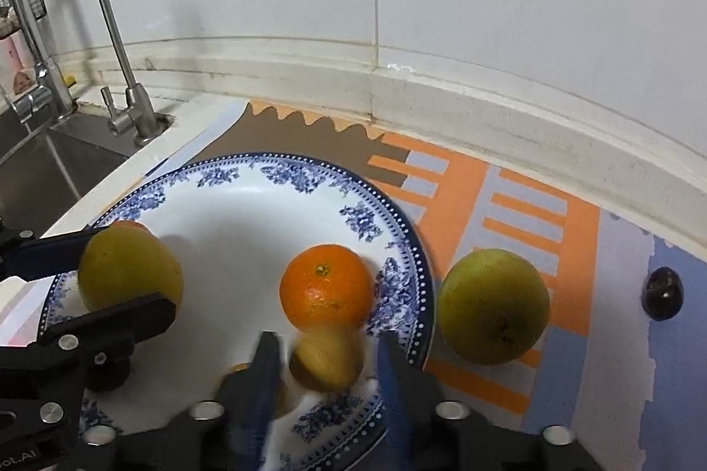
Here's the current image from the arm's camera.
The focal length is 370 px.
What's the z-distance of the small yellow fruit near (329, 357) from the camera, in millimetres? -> Approx. 104mm
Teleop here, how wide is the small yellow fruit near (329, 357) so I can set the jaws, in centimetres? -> Approx. 2.3cm
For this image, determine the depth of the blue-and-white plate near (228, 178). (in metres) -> Approx. 0.237m
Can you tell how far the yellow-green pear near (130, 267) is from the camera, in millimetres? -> Approx. 129mm
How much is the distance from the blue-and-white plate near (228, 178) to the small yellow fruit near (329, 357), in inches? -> Approx. 6.6in
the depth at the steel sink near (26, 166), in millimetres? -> Approx. 362mm
